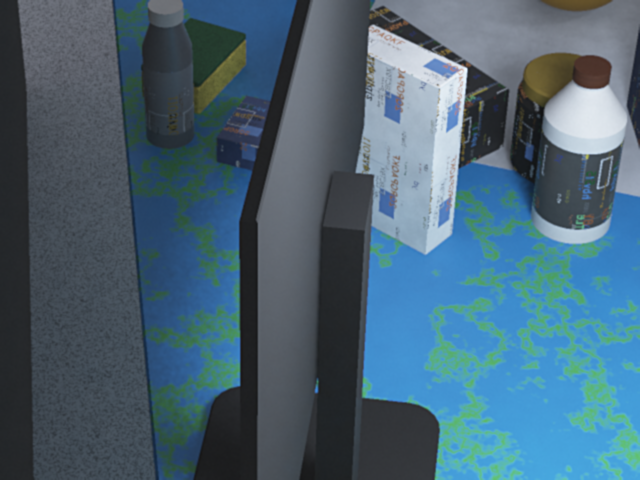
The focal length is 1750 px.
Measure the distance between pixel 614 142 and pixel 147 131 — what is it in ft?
1.37

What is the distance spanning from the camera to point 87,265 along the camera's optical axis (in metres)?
2.39

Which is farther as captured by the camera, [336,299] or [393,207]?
[393,207]

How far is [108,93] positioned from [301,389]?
5.757 feet

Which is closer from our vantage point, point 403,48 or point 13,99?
point 403,48

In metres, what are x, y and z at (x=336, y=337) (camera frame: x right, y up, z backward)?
(0.010, -0.060, -1.086)

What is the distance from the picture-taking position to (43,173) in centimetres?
255.0

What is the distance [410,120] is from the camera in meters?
1.38

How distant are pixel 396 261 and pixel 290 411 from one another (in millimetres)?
499

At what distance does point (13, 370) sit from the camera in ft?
5.98

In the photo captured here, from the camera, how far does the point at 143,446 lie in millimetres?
2132

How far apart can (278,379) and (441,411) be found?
1.492 feet

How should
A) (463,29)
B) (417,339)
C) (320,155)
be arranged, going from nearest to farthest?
(320,155)
(417,339)
(463,29)

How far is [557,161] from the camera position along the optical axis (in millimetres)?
1423

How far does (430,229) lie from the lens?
143.7cm

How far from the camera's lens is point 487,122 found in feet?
5.03

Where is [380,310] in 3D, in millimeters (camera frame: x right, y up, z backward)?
(48, -56, -1396)
